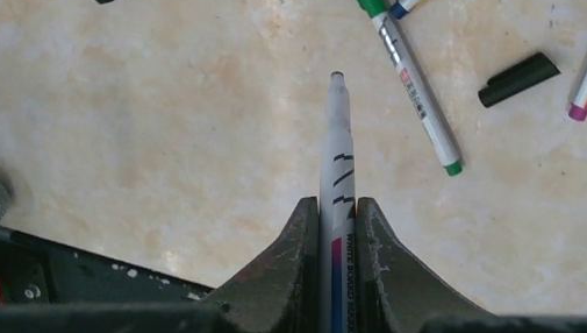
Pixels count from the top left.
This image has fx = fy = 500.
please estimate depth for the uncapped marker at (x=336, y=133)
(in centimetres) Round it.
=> 15 centimetres.
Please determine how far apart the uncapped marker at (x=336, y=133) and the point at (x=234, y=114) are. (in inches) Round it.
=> 8 inches.
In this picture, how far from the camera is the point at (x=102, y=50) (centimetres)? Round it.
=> 38 centimetres.
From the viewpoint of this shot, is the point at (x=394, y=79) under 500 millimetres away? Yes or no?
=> Yes.
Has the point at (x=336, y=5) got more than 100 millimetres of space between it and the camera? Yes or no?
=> Yes.
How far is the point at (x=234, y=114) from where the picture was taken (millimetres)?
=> 346 millimetres.
